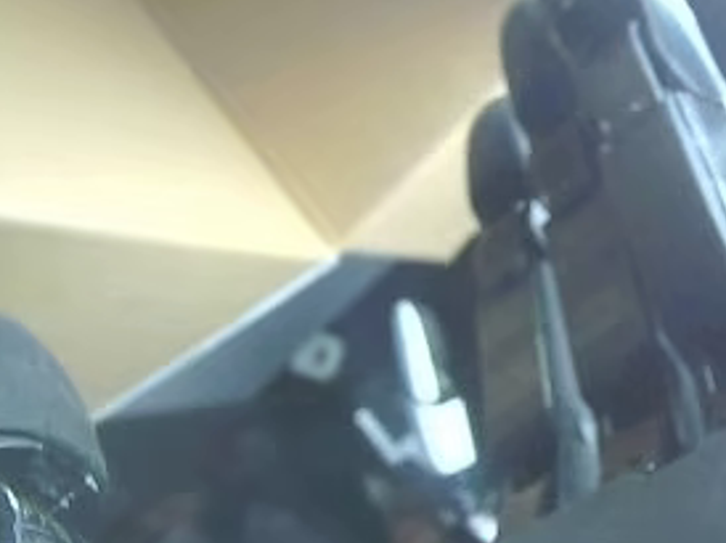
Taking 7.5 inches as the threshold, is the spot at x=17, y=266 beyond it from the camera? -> yes
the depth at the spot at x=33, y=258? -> 9.8 inches
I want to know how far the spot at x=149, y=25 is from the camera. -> 15.4 inches
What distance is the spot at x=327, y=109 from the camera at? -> 14.1 inches
